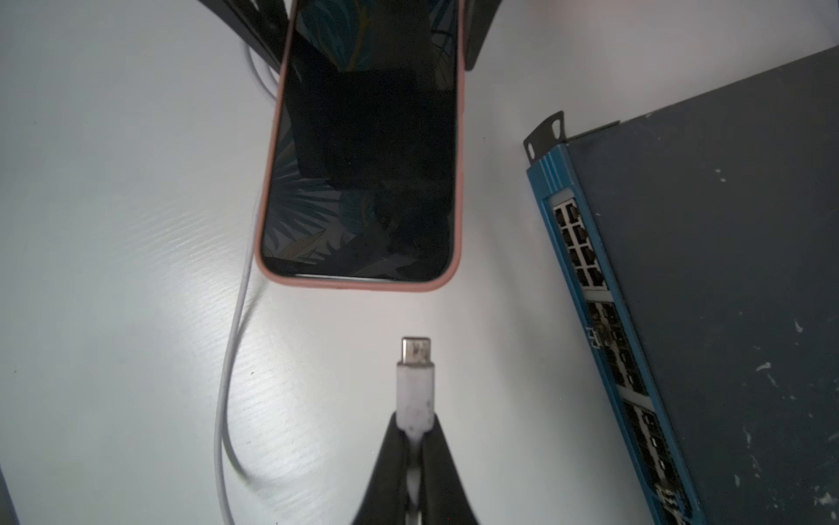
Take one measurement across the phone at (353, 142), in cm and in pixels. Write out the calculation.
Real size: about 6.7 cm
Edges: (271, 139), (461, 146)
Size in the image = sqrt((461 - 271)^2 + (146 - 139)^2) = 190 px
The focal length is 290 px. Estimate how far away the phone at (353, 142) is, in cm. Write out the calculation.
Depth = focal length * real size / size in the image = 290 * 6.7 / 190 = 10.2 cm
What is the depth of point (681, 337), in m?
0.181
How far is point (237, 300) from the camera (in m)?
0.200
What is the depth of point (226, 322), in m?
0.198
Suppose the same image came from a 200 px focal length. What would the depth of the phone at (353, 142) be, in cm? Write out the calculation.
Depth = focal length * real size / size in the image = 200 * 6.7 / 190 = 7.1 cm
